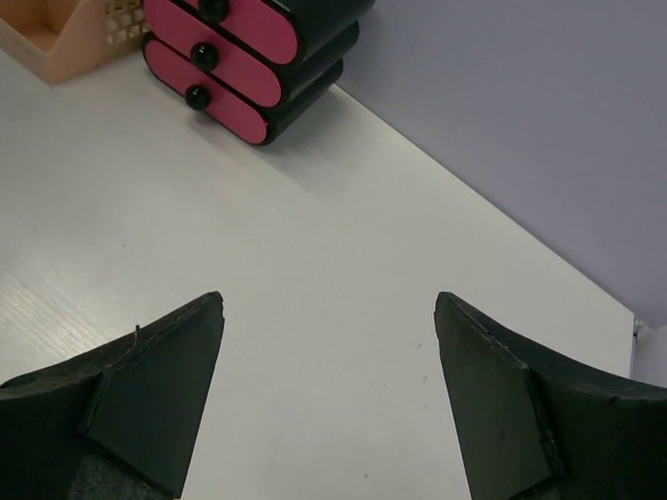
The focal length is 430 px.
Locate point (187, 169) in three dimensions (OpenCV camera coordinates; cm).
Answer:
(-16.8, -9.3, 49.7)

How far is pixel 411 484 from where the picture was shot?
16.06 inches

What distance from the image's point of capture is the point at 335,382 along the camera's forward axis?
0.433 meters

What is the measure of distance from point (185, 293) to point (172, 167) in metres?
0.158

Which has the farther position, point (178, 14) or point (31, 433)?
point (178, 14)

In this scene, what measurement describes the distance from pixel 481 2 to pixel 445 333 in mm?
513

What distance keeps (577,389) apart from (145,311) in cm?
40.0

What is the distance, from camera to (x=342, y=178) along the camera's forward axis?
0.577 metres

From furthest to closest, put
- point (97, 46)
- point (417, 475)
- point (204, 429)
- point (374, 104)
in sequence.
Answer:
point (374, 104)
point (97, 46)
point (417, 475)
point (204, 429)

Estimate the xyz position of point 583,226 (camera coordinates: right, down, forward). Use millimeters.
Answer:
(362, -34, 613)

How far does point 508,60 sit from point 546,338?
14.18 inches

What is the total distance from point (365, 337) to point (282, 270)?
0.383 ft

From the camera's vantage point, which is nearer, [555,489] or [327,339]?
[555,489]

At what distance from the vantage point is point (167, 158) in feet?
1.626

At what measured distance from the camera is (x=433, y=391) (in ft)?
1.525

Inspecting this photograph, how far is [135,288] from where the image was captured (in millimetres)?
410

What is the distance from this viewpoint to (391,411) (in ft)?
1.434

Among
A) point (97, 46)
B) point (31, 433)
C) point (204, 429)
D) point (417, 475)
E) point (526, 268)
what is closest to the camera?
point (31, 433)

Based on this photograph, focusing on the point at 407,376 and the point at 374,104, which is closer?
the point at 407,376

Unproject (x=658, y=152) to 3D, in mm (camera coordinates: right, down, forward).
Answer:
(394, -118, 508)

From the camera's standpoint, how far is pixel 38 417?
0.202 feet

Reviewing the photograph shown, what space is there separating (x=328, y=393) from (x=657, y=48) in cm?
50.2

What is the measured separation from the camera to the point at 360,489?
15.35 inches
